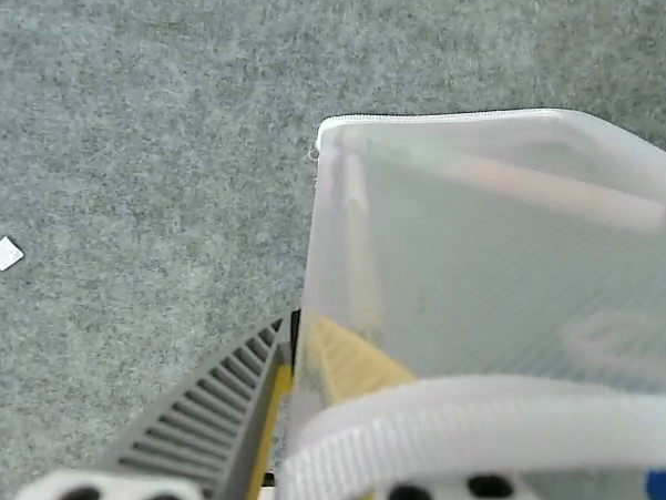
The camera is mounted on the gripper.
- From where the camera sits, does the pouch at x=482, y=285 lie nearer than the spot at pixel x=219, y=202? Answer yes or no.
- Yes.
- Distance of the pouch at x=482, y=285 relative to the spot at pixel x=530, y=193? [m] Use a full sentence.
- The spot at pixel x=530, y=193 and the pouch at x=482, y=285 are 0.047 m apart.
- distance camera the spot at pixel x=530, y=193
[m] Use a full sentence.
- In this image, the depth of the spot at pixel x=530, y=193 is roughly 0.200 m.
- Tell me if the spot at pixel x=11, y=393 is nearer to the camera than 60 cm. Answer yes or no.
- Yes.
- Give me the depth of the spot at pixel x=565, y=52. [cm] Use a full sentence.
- From where the picture was taken, the spot at pixel x=565, y=52 is about 25.5 cm away.
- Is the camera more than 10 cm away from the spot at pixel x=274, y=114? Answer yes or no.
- Yes.
